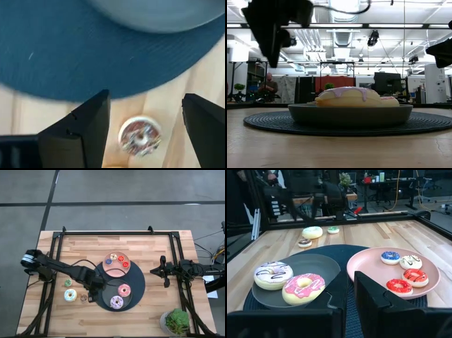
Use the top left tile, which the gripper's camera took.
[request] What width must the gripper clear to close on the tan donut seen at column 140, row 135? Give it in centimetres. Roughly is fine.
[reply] 5
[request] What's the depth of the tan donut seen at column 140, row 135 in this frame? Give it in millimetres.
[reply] 209
